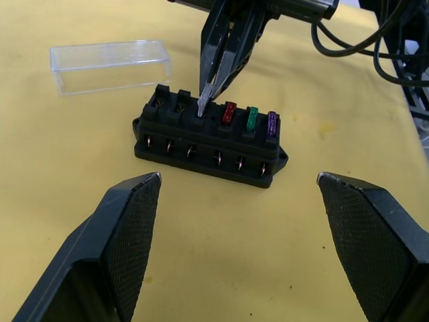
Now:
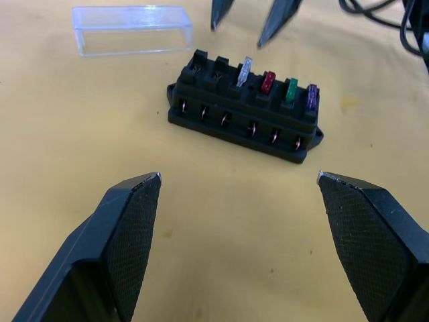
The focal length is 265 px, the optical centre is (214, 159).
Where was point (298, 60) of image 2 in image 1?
[275, 88]
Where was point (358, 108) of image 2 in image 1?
[336, 133]
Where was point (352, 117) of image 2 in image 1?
[330, 142]
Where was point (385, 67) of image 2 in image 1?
[361, 91]
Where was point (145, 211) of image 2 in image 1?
on the gripper
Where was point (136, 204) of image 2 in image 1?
on the gripper
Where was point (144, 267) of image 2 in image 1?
on the gripper
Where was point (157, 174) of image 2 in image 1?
on the gripper
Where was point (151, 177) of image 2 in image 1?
on the gripper
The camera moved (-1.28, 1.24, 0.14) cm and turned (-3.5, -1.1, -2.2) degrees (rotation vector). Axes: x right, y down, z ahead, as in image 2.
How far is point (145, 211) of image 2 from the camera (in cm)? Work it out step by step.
Same point in image 1: it moves with the camera, so can't triangulate
Depth by eye ≈ 8.6 cm
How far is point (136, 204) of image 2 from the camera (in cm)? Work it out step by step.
Same point in image 1: it moves with the camera, so can't triangulate
Depth by eye ≈ 7.6 cm
